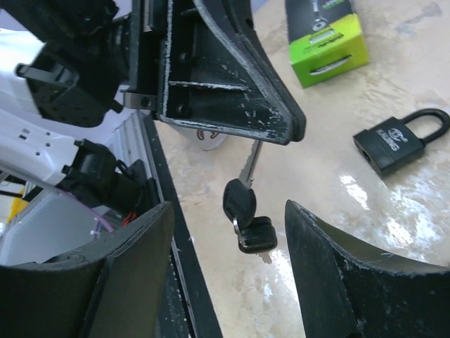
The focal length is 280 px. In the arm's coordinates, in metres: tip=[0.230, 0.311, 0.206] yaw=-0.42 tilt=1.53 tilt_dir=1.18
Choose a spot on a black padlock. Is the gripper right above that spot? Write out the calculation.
Black padlock: pixel (389, 146)
Going straight down, the gripper lands at: (242, 217)
Error right in the picture: about 0.095 m
Error up in the picture: about 0.118 m
Picture right, in the arm's axes = (cos(yaw), sin(yaw)) = (cos(-0.42), sin(-0.42)) = (0.913, -0.408)
Picture up, in the arm's axes = (-sin(yaw), cos(yaw)) = (0.408, 0.913)
Move = error right * picture right + error up * picture up = 0.095 * (0.913, -0.408) + 0.118 * (0.408, 0.913) = (0.135, 0.069) m
Target = tip + move = (0.230, 0.311) + (0.135, 0.069) = (0.365, 0.380) m
Length of the move = sqrt(0.135^2 + 0.069^2) = 0.152 m
Lined up (within 0.02 m)? 0.152 >= 0.02, so no
